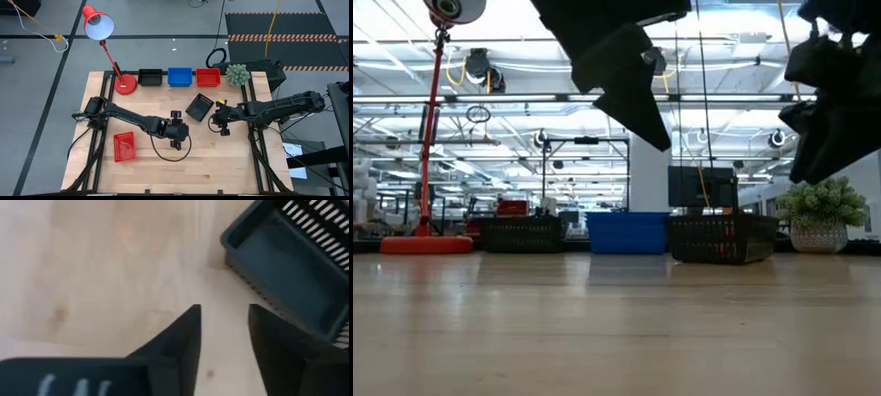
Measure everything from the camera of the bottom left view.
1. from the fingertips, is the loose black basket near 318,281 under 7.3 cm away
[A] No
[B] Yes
A
